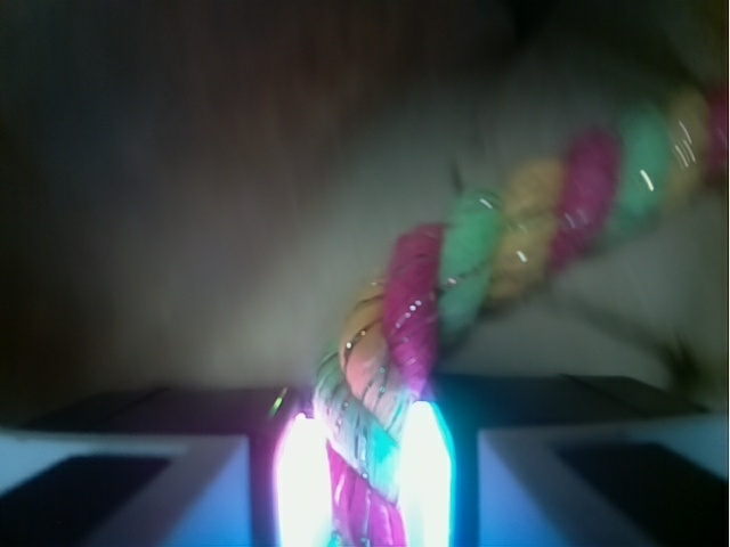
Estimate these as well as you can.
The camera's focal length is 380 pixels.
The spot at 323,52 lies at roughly 77 mm from the camera.
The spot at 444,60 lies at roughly 74 mm from the camera.
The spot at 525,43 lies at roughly 72 mm from the camera.
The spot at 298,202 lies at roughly 74 mm from the camera.
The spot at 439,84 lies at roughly 74 mm from the camera.
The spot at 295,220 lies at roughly 74 mm from the camera.
